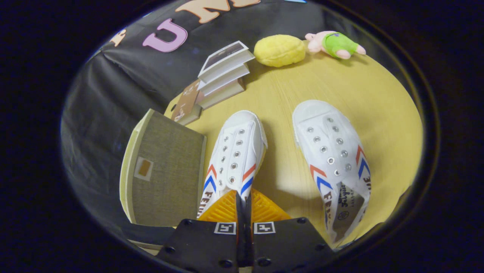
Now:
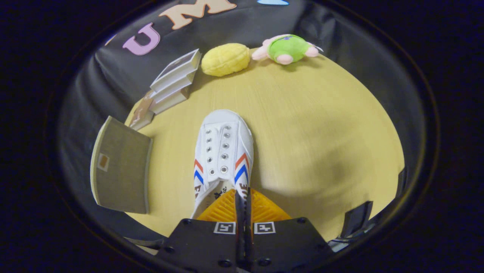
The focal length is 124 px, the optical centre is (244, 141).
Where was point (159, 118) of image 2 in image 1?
[208, 112]
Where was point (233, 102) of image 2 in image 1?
[308, 94]
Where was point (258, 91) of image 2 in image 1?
[329, 84]
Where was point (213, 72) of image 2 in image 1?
[272, 62]
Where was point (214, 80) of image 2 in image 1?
[272, 71]
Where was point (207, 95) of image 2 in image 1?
[272, 86]
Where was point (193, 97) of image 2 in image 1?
[251, 88]
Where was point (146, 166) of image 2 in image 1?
[200, 169]
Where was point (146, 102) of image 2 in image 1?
[189, 97]
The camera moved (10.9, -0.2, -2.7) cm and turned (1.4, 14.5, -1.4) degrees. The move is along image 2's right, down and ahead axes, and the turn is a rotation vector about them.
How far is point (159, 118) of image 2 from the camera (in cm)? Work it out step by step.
In image 1: (208, 112)
Lens distortion: too large to triangulate
Depth by eye ≈ 36.4 cm
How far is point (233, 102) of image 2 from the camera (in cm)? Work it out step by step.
In image 1: (308, 94)
Lens distortion: too large to triangulate
Depth by eye ≈ 28.5 cm
